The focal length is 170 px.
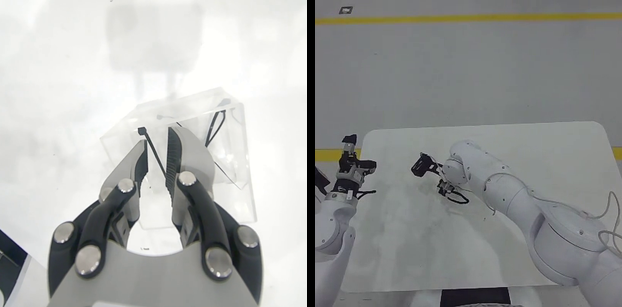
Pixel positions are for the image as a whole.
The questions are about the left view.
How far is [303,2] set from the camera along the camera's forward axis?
0.313ft

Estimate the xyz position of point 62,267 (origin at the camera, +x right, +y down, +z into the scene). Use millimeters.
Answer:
(-32, 40, 65)

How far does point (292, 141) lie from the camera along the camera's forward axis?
0.138 meters

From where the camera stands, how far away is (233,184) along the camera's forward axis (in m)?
0.167

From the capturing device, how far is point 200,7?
0.340 ft

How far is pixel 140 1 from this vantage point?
4.22 inches

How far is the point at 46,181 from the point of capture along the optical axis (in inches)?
8.18

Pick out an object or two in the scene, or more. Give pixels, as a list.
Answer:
- black zip tie (152, 152)
- clear plastic block (237, 157)

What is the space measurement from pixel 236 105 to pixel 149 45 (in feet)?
0.265

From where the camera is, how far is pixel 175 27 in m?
0.111

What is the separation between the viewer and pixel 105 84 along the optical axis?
138 millimetres

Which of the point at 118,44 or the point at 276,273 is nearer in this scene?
the point at 118,44

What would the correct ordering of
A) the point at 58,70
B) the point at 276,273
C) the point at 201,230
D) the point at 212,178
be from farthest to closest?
1. the point at 276,273
2. the point at 58,70
3. the point at 212,178
4. the point at 201,230

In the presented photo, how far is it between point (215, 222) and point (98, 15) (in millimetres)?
148

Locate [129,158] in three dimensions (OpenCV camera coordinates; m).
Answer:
(-0.015, 0.003, 0.108)

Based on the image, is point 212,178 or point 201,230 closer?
point 201,230

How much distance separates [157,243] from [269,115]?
0.644 ft

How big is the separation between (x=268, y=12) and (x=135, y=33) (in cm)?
8.7
